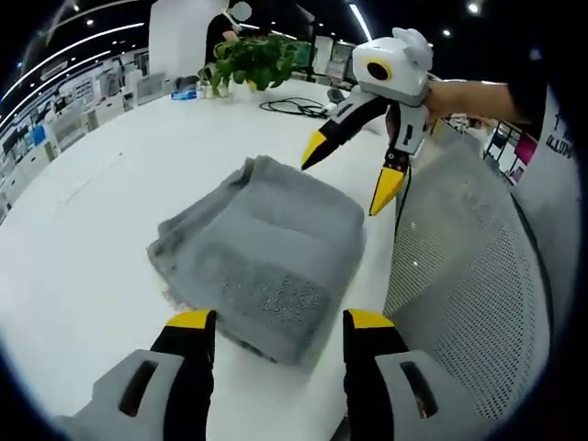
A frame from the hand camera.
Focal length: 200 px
(1) How much more depth does point (163, 122) have than point (274, 196)?
(1) 23.9 centimeters (2) 13.9 centimeters
Solution: 1
(2) How much more depth does point (388, 247) have than point (128, 254)?
(1) 13.0 centimeters (2) 2.8 centimeters (3) 1.3 centimeters (4) 6.0 centimeters
Solution: 4
(3) distance from camera to point (356, 295)?
(1) 100.8 centimeters (2) 18.6 centimeters (3) 57.4 centimeters (4) 32.7 centimeters
Solution: 2
(4) How far is point (365, 103) from where the picture was taken?
(1) 18.3 centimeters (2) 74.0 centimeters (3) 148.8 centimeters (4) 36.7 centimeters
Solution: 1
(5) depth from camera for point (359, 86)
(1) 6.2 centimeters (2) 8.8 centimeters (3) 17.8 centimeters (4) 12.5 centimeters
Solution: 3
